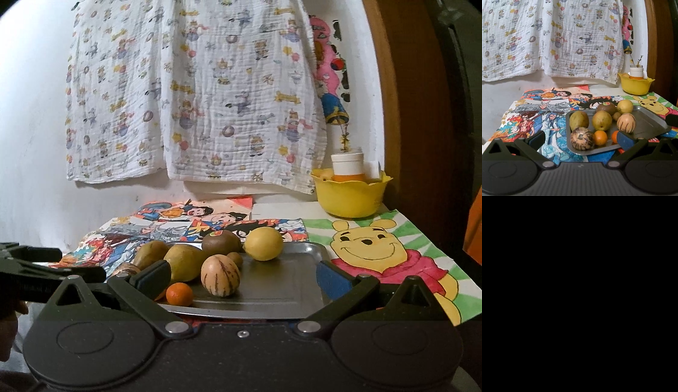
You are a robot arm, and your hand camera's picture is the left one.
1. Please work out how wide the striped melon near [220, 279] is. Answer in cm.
4.9 centimetres.
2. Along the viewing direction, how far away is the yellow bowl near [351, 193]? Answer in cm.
45.0 centimetres.
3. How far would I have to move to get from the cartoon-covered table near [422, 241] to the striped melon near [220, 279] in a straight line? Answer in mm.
383 millimetres.
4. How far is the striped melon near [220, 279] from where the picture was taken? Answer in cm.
25.7 centimetres.
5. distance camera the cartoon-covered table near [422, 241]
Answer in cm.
33.4 centimetres.
